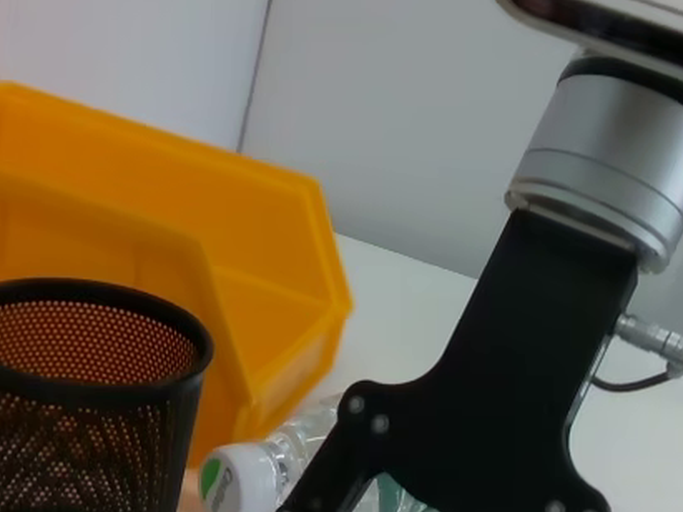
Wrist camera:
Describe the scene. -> A black mesh cup stands in front of an orange-yellow plastic bin, with a clear plastic bottle with a white cap lying nearby. A black and silver gripper mechanism reaches across the right side. The surface and the walls behind are white or pale grey.
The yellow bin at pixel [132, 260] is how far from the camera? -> Around 411 mm.
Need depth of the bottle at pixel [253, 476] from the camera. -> Around 393 mm.
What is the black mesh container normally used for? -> It is normally used for holding pens and other small desk items.
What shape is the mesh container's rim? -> Round, like a ring.
